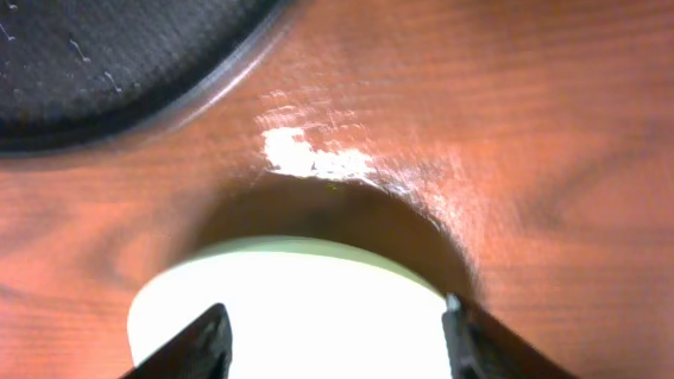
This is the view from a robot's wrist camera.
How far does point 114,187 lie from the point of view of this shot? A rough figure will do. 7 inches.
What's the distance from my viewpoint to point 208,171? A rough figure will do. 7 inches.
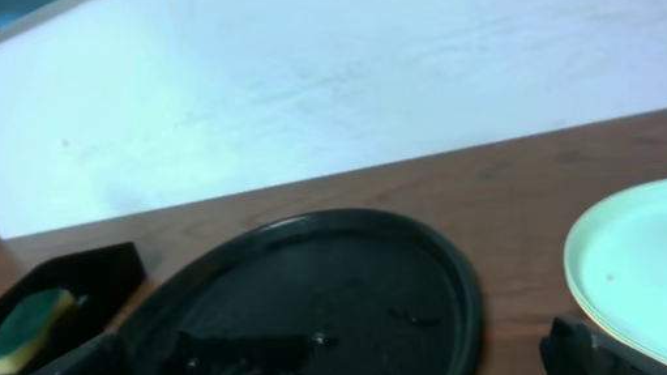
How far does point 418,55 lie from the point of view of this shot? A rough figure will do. 22 inches.
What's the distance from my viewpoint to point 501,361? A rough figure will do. 11 inches.
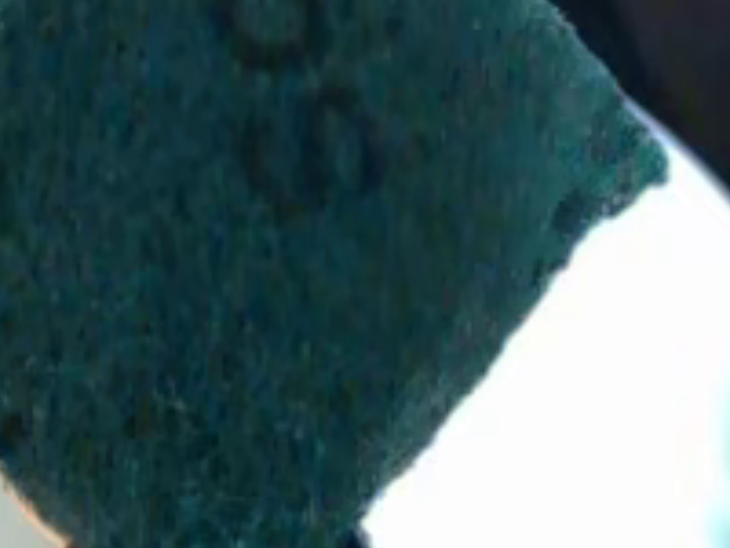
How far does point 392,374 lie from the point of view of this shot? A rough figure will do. 3 inches.
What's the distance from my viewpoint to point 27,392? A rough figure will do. 3 inches.
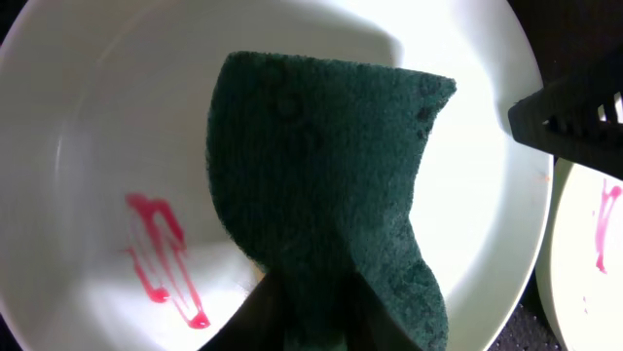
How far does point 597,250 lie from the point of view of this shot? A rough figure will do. 6 inches.
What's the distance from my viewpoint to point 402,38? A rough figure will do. 5 inches.
